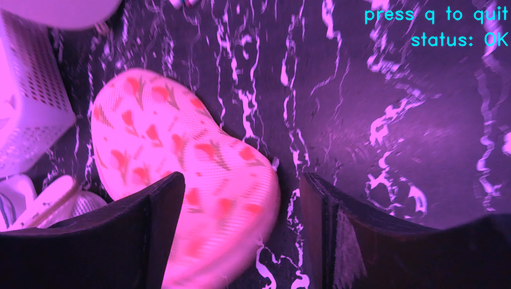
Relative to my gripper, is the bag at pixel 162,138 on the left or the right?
Left
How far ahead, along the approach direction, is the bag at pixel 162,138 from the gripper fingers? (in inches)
5.4 inches
